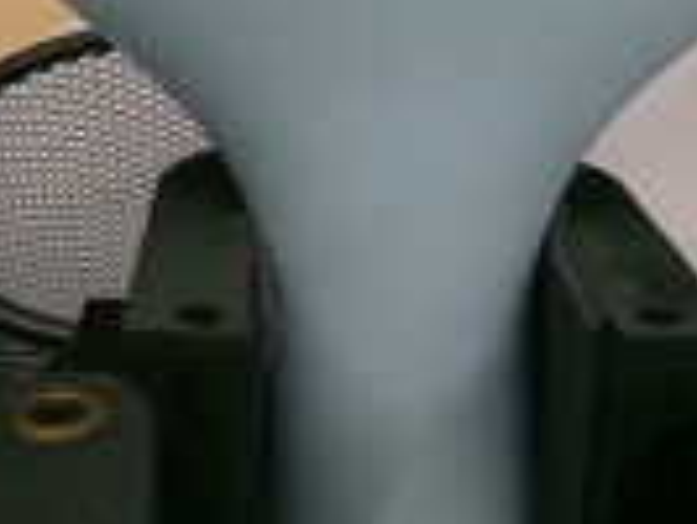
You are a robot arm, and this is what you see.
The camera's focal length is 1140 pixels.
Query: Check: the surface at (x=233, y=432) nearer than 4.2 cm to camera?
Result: No.
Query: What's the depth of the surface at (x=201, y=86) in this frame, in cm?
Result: ~9.0 cm.
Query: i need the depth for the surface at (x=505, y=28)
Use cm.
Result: ~8.0 cm.
